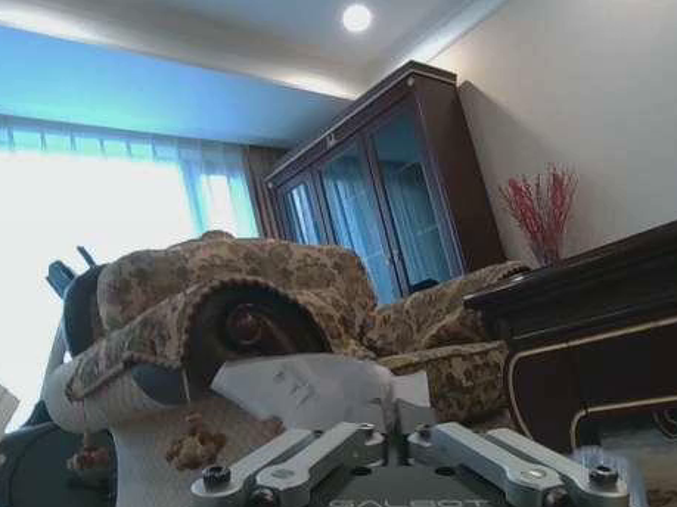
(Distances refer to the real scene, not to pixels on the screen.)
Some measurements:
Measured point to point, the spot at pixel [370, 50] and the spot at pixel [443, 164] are 116 centimetres apart.
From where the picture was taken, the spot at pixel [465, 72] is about 350 centimetres away.
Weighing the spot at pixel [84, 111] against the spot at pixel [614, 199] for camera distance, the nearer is the spot at pixel [614, 199].
